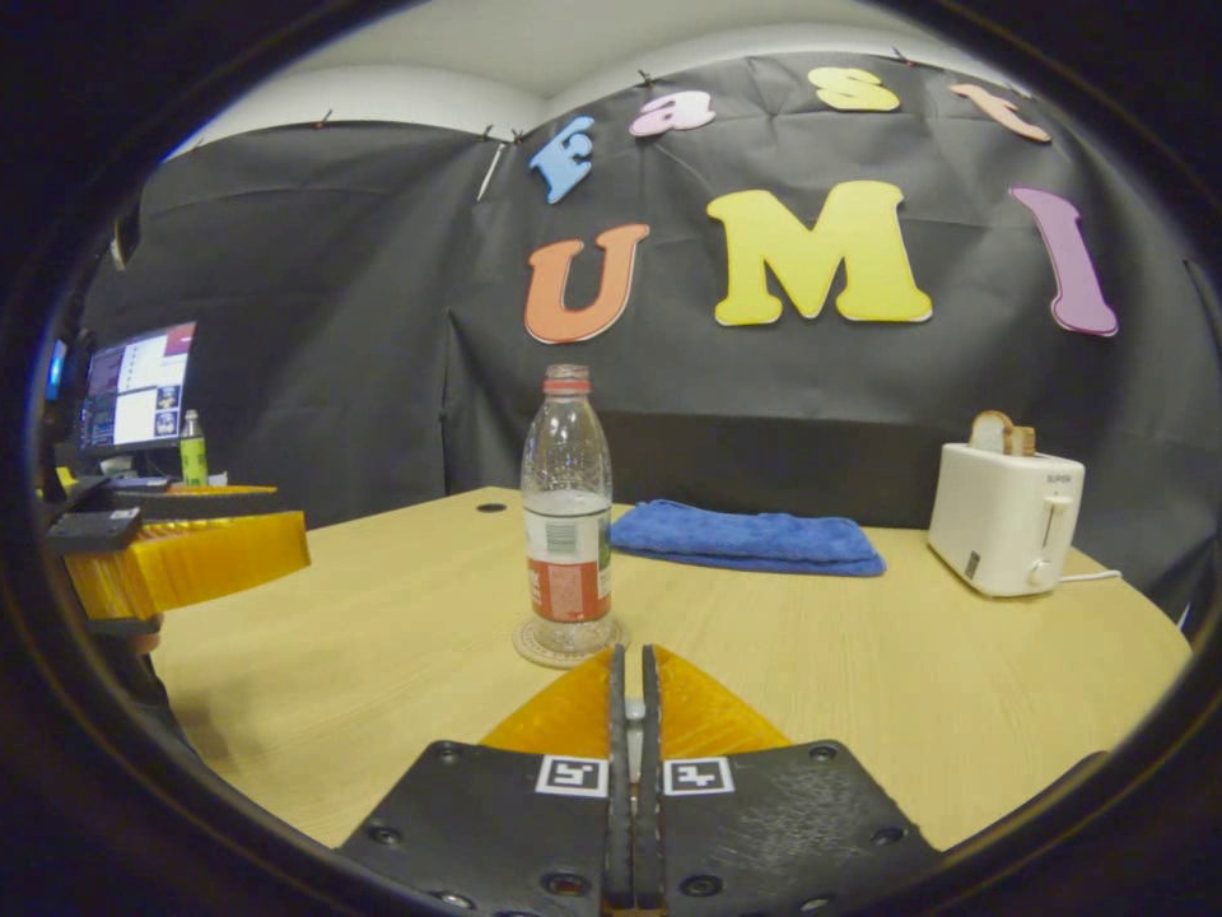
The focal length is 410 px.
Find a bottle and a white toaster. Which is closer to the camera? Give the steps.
Bottle: pixel (564, 454), depth ≈ 24.7 cm
White toaster: pixel (976, 545), depth ≈ 30.1 cm
Comparison: 24.7 < 30.1
Closer to the camera: bottle
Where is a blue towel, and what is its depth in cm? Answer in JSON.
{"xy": [773, 543], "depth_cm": 44.6}
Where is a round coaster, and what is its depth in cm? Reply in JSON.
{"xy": [525, 638], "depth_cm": 27.8}
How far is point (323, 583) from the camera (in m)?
0.335
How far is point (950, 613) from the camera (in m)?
0.270
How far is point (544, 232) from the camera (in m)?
0.823
